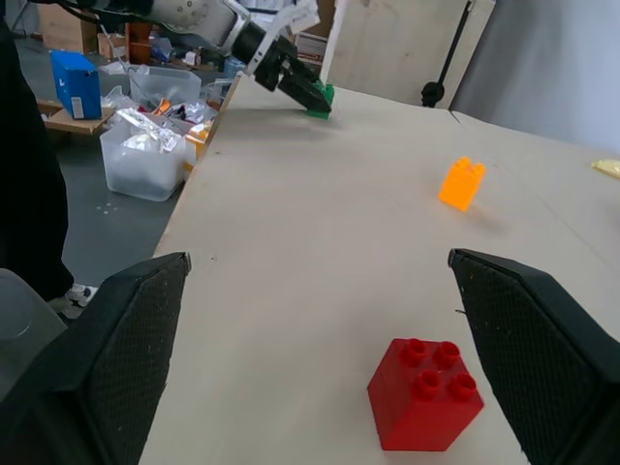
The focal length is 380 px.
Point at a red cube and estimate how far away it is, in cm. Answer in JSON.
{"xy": [424, 397], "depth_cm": 14.9}
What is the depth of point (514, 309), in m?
0.075
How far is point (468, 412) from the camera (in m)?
0.154
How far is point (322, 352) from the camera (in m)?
0.200
